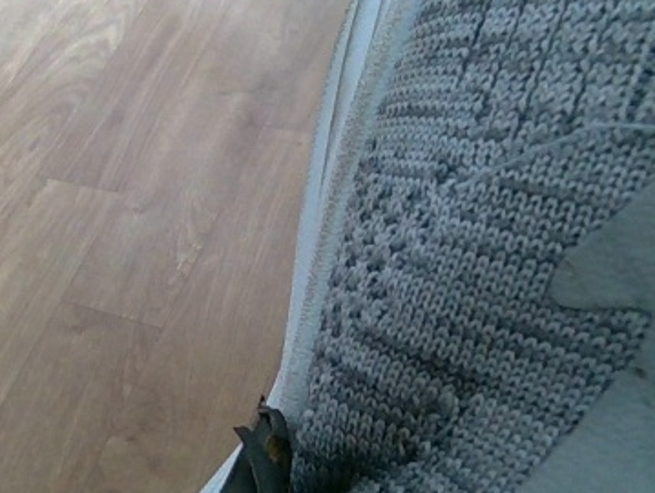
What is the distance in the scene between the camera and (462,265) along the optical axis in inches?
2.87

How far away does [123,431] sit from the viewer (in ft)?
1.923

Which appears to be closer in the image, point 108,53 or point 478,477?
point 478,477

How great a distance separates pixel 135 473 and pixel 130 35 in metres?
0.540

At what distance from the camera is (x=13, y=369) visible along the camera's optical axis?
0.631m

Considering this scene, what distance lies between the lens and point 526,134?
0.075 meters

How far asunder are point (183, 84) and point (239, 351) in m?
0.342

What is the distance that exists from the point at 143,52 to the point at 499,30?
827mm

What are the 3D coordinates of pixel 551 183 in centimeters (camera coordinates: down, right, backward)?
(-0.6, 2.0, -7.1)

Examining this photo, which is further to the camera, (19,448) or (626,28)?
(19,448)

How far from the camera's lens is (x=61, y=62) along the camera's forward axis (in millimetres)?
858

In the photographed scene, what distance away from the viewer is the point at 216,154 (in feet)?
2.433

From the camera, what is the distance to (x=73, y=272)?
2.239 ft

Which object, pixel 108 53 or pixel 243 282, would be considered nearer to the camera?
pixel 243 282

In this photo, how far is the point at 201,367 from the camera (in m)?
0.610

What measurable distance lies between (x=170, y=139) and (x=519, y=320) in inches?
28.61

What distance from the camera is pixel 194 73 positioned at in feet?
2.669

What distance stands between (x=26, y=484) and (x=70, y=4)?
0.631 m

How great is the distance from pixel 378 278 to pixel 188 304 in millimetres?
584

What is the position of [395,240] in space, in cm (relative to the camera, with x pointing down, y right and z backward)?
(-0.1, 0.7, -8.0)

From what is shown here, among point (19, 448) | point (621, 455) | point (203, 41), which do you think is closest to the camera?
point (621, 455)

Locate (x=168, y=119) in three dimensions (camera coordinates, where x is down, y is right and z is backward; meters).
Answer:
(-0.137, -0.172, -0.778)

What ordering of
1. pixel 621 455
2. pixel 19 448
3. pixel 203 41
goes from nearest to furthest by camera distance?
pixel 621 455, pixel 19 448, pixel 203 41
